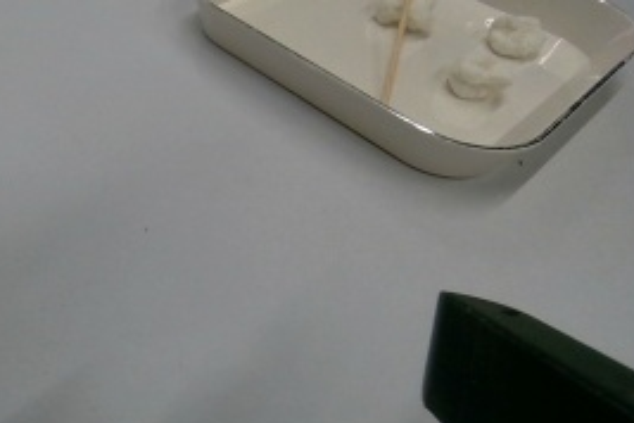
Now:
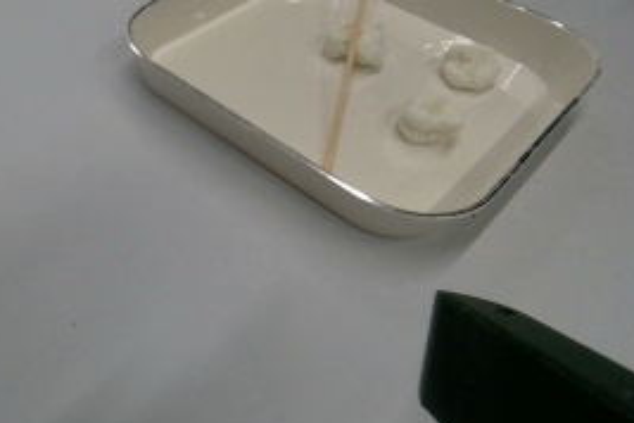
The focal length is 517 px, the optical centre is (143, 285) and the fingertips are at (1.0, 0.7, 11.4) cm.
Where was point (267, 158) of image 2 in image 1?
[326, 98]
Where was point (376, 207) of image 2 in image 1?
[433, 139]
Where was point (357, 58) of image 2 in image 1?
[408, 22]
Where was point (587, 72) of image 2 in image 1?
[631, 42]
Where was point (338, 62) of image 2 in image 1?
[389, 28]
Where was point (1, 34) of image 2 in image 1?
out of view
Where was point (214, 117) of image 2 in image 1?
[278, 59]
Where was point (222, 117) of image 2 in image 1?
[285, 58]
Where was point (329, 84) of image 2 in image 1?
[380, 47]
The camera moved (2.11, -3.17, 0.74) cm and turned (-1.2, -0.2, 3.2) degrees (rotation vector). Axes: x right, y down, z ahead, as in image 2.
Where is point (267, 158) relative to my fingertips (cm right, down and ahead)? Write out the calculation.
In image 1: (326, 98)
Lens distortion: small
Corrected for the turn = (326, 98) rotated by (1.2, 0.2, -3.2) degrees = (318, 75)
Parallax in y = 75 - 158 = -83 px
Pixels from centre = 75 - 285 = -210 px
Depth = (focal length * move down - pixels from centre * move ahead) / parallax = (517 * (-3.17) - (-210) * 0.74) / (-83) = (-1638.89 - (-155.4)) / (-83) = -1483.49 / (-83) = 17.9 cm
Right of the camera = (x - centre x) * depth / focal length = (267 - 143) * 17.9 / 517 = 4.3 cm
Down from the camera = (y - centre y) * depth / focal length = (158 - 285) * 17.9 / 517 = -4.4 cm
From the fingertips = (right, down, depth) - fingertips = (4.3, -4.4, 17.9) - (1.0, 0.7, 11.4) = (3.3, -5.1, 6.5) cm
Is that point where the fingertips would close? no
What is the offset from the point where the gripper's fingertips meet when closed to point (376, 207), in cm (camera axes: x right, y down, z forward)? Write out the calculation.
In image 1: (433, 139)
Lens distortion: small
Corrected for the turn = (433, 139) rotated by (1.2, 0.2, -3.2) degrees = (428, 111)
Parallax in y = 111 - 207 = -96 px
Pixels from centre = 111 - 285 = -174 px
Depth = (focal length * move down - pixels from centre * move ahead) / parallax = (517 * (-3.17) - (-174) * 0.74) / (-96) = (-1638.89 - (-128.76)) / (-96) = -1510.13 / (-96) = 15.7 cm
Right of the camera = (x - centre x) * depth / focal length = (376 - 143) * 15.7 / 517 = 7.1 cm
Down from the camera = (y - centre y) * depth / focal length = (207 - 285) * 15.7 / 517 = -2.4 cm
From the fingertips = (right, down, depth) - fingertips = (7.1, -2.4, 15.7) - (1.0, 0.7, 11.4) = (6.1, -3.1, 4.3) cm
Is that point where the fingertips would close? no
